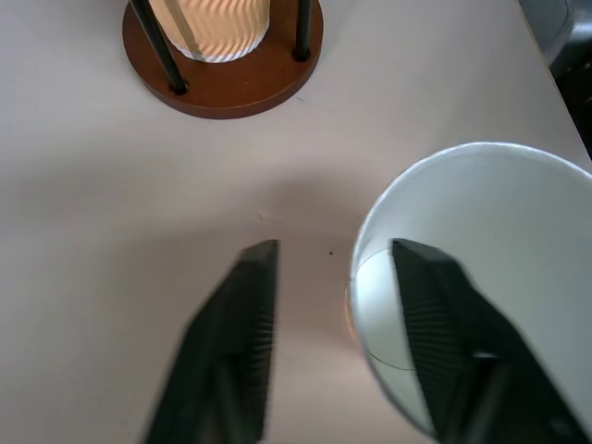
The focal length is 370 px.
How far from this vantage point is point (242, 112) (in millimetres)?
181

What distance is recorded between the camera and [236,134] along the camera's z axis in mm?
182

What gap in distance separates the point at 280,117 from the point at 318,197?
47mm

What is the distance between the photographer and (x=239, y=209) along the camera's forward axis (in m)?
0.17

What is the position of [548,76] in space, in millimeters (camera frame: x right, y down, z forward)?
(140, -81, 199)

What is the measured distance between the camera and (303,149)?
182 millimetres

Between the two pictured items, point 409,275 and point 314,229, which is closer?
point 409,275

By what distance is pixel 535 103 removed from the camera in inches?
7.64

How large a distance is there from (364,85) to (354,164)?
46mm

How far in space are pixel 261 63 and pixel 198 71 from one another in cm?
3.2

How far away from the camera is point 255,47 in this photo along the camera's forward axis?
18.7 centimetres

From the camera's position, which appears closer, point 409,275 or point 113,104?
point 409,275

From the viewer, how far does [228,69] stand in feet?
0.60

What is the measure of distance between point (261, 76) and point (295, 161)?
47 mm

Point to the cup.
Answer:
(481, 232)

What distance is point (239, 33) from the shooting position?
0.17 meters

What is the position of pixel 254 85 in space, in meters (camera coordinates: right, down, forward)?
(-0.021, -0.068, 0.181)

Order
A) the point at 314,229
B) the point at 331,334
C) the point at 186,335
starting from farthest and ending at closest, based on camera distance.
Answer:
the point at 314,229 > the point at 331,334 > the point at 186,335
